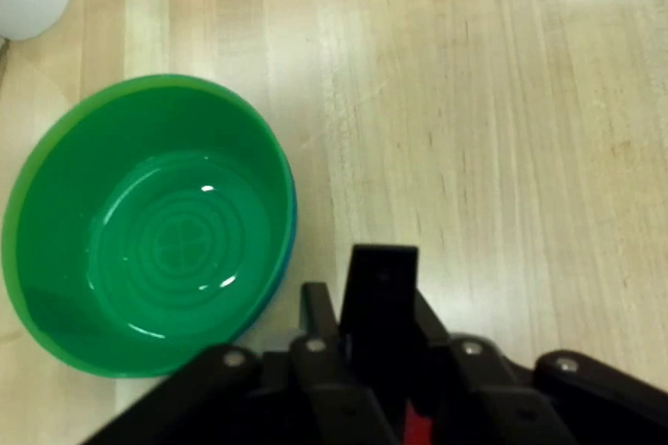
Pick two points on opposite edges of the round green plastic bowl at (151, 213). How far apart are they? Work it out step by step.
Real size ≈ 12.5 cm
Opposite edges: (9, 294), (284, 156)
Apparent size = √((284 - 9)² + (294 - 156)²) = 308 px
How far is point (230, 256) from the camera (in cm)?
24.9
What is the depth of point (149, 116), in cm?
23.9
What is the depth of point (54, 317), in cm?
23.0
